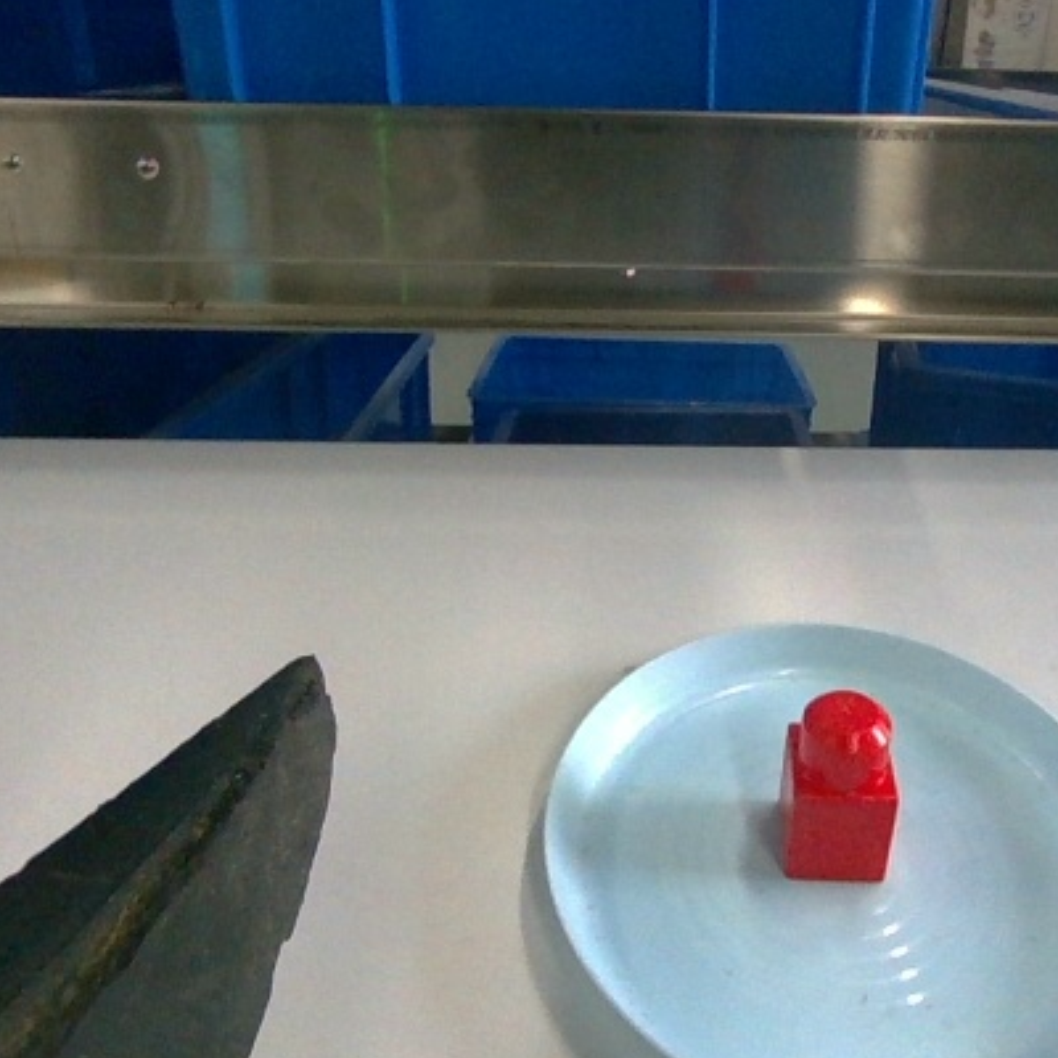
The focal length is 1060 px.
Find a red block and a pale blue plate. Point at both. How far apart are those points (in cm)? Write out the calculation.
Red block: at (842, 776), depth ~ 30.8 cm
Pale blue plate: at (993, 956), depth ~ 30.3 cm
Offset across the image ~ 6.6 cm
Depth offset = 30.8 - 30.3 = 0.5 cm
Total distance = sqrt(offset across the image**2 + depth offset**2) = sqrt(6.6**2 + 0.5**2) = 6.6 cm
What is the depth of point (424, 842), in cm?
33.8
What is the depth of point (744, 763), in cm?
36.5
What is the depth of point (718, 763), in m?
0.365
